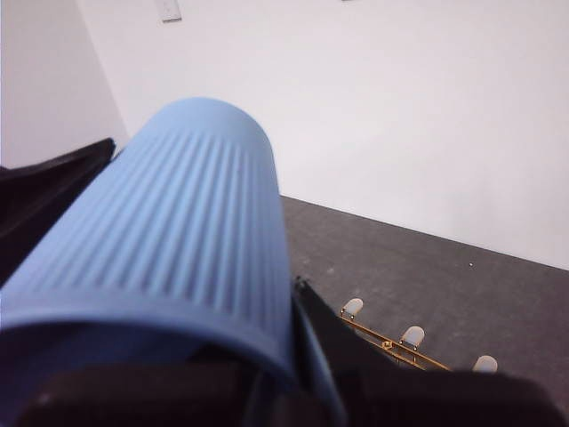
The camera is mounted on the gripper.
Prompt: Is the distance from the camera to point [232, 275] greater than the distance to point [43, 201]? (yes/no)
Response: no

Prompt: Of point [36, 152] and point [508, 132], is the latter farther from the camera? (yes/no)
Response: no

Prompt: 1 inch — is point [370, 364] closer than that to the camera? (yes/no)
Response: no

Prompt: what's the real distance point [36, 152] to point [370, 364]
(Unit: inches) Roughly is fine.
Response: 47 inches

Prompt: what's the real distance point [225, 76] to point [379, 283]
(Unit: inches) Roughly is fine.
Response: 23 inches

